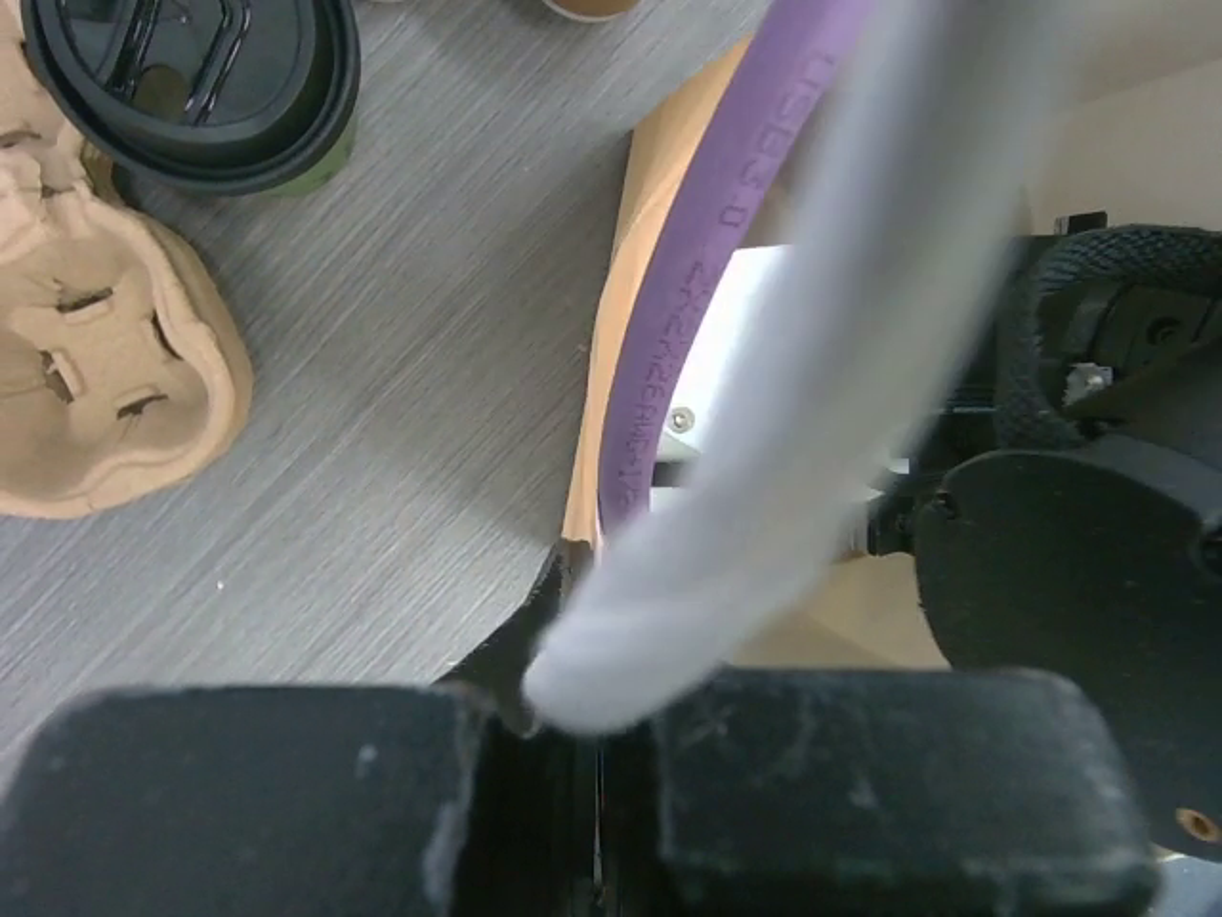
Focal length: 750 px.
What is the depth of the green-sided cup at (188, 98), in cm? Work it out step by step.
True size ≈ 8.3 cm
Edge pixels: (52, 98), (356, 98)
Apparent size = 356 − 52 = 304 px
Distance = focal length × true size / apparent size = 750 × 8.3 / 304 = 20.5 cm
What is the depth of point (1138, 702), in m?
0.089
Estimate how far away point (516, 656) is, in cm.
8.7
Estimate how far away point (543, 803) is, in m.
0.053
